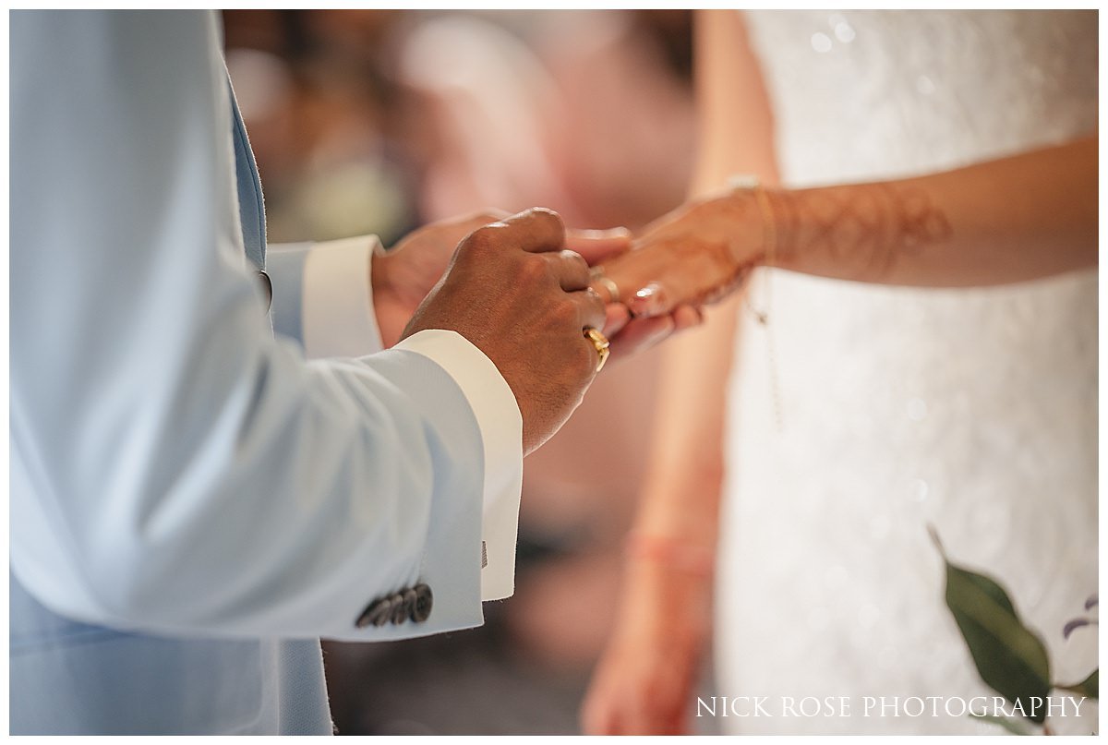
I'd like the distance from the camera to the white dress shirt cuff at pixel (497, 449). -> The depth is 55.8 centimetres.
